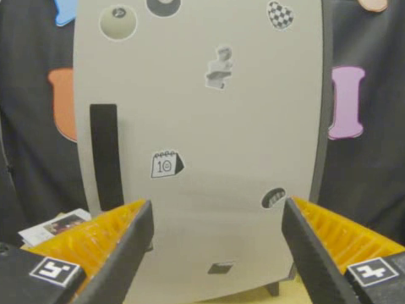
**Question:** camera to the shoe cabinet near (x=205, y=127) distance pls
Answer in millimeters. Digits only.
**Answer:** 346

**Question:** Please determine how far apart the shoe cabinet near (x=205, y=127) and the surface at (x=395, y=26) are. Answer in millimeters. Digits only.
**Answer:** 1035

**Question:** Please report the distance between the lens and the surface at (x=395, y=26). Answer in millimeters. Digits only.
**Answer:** 784

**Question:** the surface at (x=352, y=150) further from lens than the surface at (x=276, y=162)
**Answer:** Yes

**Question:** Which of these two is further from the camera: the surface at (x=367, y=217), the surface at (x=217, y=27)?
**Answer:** surface at (x=367, y=217)

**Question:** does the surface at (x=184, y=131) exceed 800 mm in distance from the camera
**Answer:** No

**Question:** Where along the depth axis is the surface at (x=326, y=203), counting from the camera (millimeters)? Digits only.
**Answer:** 1059

